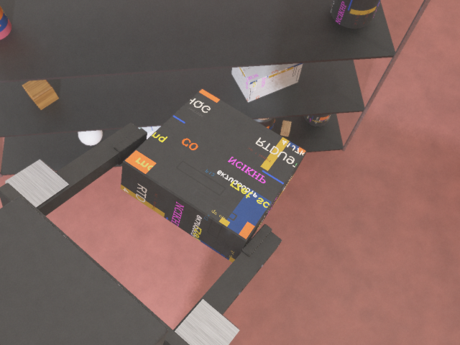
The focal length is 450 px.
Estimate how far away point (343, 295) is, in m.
1.00
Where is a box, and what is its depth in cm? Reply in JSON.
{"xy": [212, 172], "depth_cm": 25.2}
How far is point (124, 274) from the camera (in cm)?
100.8
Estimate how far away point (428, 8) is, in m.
1.33
